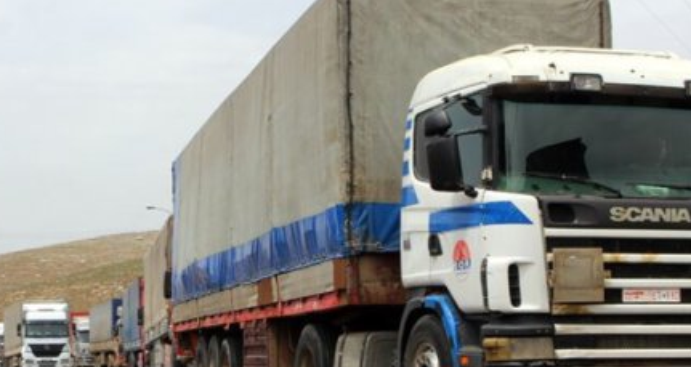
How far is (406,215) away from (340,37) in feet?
6.83

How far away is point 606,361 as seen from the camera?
9.49 m

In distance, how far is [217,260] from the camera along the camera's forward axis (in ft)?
62.7

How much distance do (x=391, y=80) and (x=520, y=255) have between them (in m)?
3.26

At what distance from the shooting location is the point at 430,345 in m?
10.4

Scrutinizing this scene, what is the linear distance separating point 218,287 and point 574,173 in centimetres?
1003

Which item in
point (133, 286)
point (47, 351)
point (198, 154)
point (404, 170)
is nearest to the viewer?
point (404, 170)

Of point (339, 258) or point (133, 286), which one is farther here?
point (133, 286)

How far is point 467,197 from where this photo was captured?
991 centimetres

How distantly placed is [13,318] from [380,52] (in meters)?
53.7

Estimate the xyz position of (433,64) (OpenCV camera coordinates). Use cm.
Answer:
(85, -115, 1222)

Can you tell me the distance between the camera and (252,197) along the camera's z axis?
16.6 metres

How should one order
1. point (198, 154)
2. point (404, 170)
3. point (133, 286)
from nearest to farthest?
point (404, 170) → point (198, 154) → point (133, 286)

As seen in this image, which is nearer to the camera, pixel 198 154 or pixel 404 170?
pixel 404 170

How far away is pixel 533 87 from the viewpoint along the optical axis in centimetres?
981

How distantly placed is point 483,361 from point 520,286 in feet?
2.09

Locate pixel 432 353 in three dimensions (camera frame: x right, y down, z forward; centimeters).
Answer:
(71, 139, 1038)

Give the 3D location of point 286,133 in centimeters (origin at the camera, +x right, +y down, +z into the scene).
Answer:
(-68, -57, 1447)

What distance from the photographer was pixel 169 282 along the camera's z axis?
2490cm

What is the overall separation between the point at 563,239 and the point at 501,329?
810 millimetres

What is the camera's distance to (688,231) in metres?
9.53

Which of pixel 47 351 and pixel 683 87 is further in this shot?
pixel 47 351

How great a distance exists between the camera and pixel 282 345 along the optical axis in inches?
596
